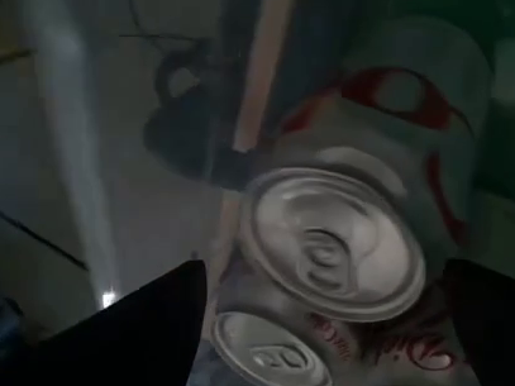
Input: Robot, is the can at (334, 244) under 2.6 cm from your finger tips?
Output: yes
